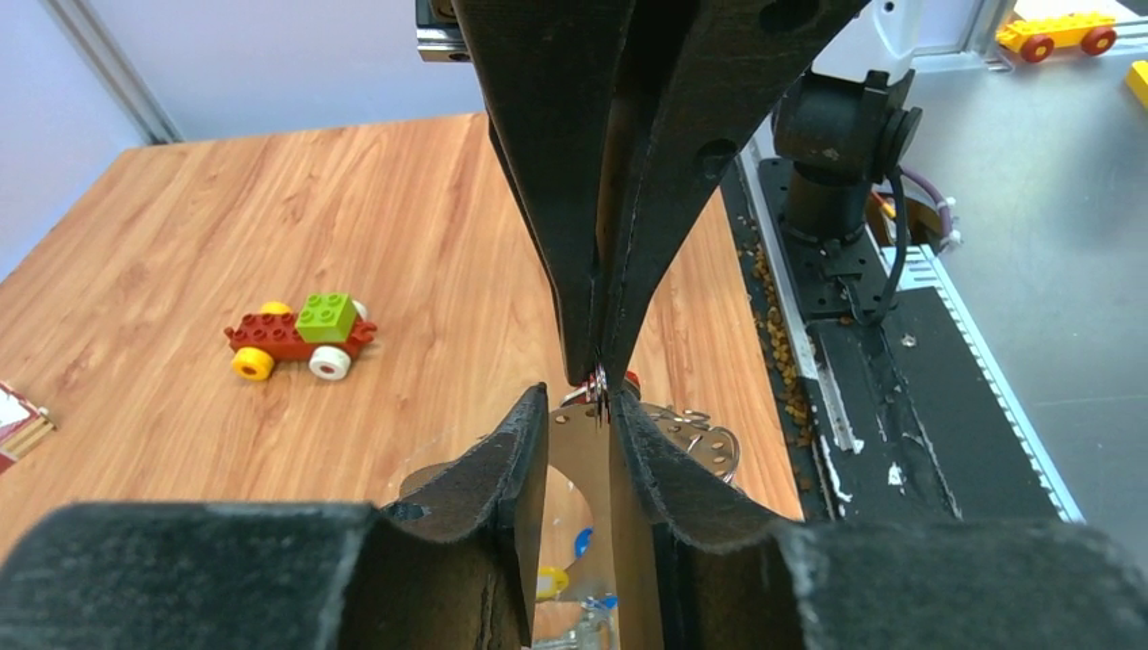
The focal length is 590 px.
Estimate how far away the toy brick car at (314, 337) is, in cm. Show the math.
True span: about 11.1 cm
Edges: (228, 337), (372, 337)
Span in the image = 372 - 228 = 144 px
Distance from the camera = focal length * true span / span in the image = 590 * 11.1 / 144 = 45.5 cm
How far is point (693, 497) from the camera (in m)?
0.082
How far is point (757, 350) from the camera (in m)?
0.424
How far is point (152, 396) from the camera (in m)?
0.453
